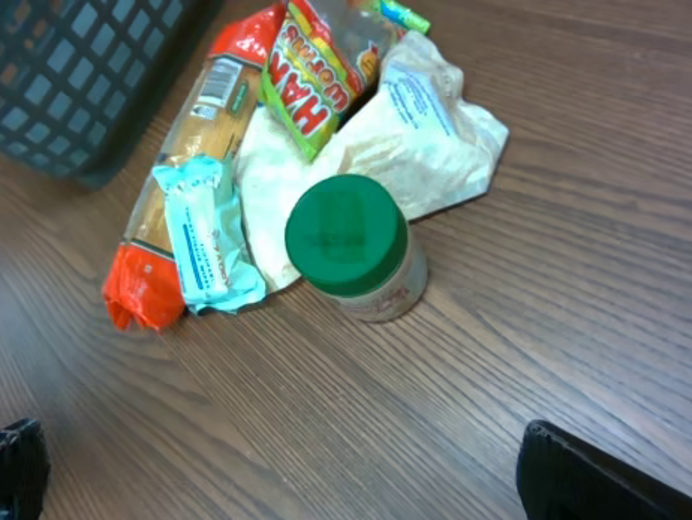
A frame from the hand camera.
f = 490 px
| the dark grey lattice basket at pixel x=39, y=74 distance to camera | 39.4 cm. |
| required lateral move for the light blue packet at pixel x=219, y=276 | Left. |
| sideways and up-down end effector shift to the dark grey lattice basket at pixel x=39, y=74 | 19.9 cm left; 5.1 cm up. |
| the light blue packet at pixel x=219, y=276 approach depth from the gripper tips | 24.2 cm. |
